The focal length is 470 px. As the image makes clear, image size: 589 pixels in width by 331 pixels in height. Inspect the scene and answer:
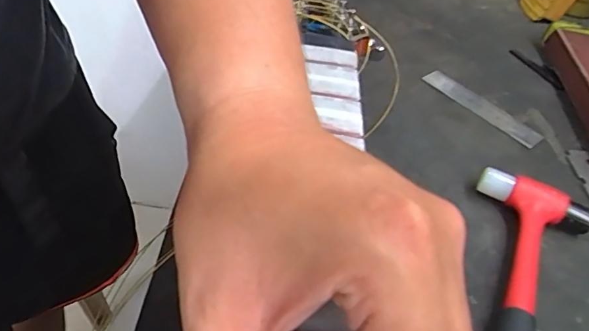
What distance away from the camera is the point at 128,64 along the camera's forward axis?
0.92 meters

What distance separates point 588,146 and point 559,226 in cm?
11.0

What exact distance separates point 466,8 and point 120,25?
621 mm

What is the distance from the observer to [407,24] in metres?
0.55

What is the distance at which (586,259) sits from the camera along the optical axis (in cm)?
34.3

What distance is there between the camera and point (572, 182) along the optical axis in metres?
0.40

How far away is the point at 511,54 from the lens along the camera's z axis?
52.5cm

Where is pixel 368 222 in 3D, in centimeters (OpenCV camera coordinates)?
(1.7, 1.4, 11.1)

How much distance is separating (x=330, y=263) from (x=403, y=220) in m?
0.02

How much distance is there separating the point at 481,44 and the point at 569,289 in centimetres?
31.0

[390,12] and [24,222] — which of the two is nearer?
[24,222]

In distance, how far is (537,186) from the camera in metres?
0.35

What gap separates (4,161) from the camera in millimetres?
285

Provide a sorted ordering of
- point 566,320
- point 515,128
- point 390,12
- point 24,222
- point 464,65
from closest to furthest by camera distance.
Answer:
point 566,320
point 24,222
point 515,128
point 464,65
point 390,12

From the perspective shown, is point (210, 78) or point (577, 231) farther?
point (577, 231)

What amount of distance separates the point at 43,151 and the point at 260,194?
0.28m

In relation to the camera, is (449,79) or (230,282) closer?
(230,282)

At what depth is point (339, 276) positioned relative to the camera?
11.1 centimetres

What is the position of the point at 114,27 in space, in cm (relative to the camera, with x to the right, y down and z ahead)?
(-34.6, -26.7, 87.8)

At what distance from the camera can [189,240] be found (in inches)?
5.37

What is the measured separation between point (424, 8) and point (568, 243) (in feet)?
1.11

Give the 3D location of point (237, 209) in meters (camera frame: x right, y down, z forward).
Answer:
(-0.016, 0.012, 0.126)

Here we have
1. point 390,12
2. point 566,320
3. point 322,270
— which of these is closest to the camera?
point 322,270
